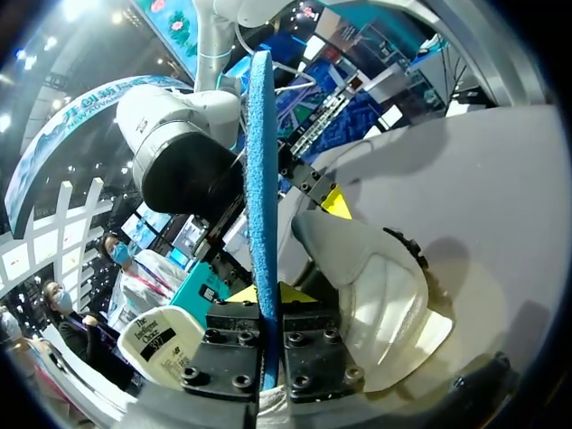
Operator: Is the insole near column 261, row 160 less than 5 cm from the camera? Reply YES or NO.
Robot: NO.
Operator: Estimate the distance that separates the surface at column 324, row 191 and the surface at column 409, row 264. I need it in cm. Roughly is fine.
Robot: 8 cm.
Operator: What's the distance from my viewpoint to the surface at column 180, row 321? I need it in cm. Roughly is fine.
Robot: 11 cm.
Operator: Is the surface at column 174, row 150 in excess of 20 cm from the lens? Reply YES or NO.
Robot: NO.
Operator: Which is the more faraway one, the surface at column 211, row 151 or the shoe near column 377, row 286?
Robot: The surface at column 211, row 151.
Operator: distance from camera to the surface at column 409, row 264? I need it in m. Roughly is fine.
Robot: 0.08 m.
